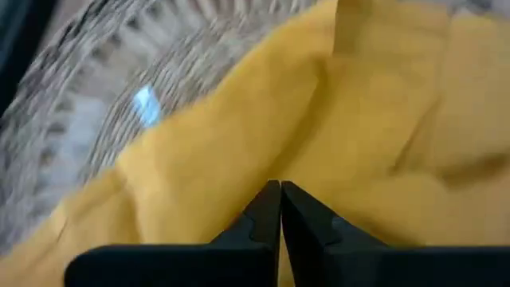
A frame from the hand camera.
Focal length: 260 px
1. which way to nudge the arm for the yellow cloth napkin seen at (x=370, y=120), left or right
Right.
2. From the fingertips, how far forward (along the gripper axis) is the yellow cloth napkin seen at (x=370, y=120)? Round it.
2 inches.
